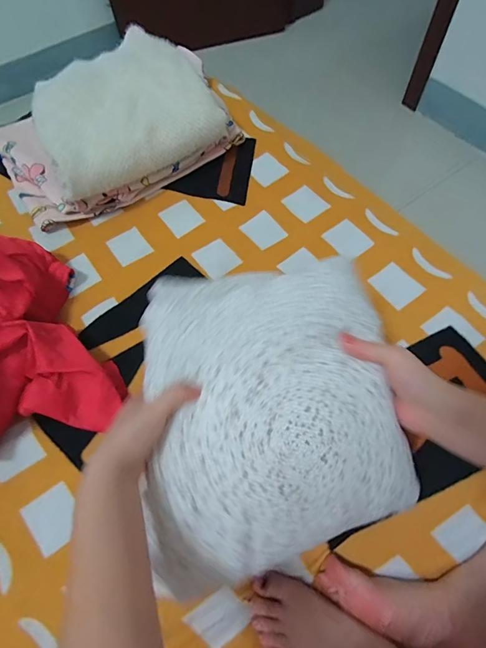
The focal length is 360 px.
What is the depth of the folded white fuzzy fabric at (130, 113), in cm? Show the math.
Opposite edges: (41, 144), (201, 64)
True span ≈ 30.9 cm
Span in the image = √((201 - 41)² + (144 - 64)²) = 179 px
Distance = focal length × true span / span in the image = 360 × 30.9 / 179 = 62.1 cm
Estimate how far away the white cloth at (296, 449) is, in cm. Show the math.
Opposite edges: (236, 274), (236, 586)
True span ≈ 30.8 cm
Span in the image = 586 - 274 = 312 px
Distance = focal length × true span / span in the image = 360 × 30.8 / 312 = 35.5 cm
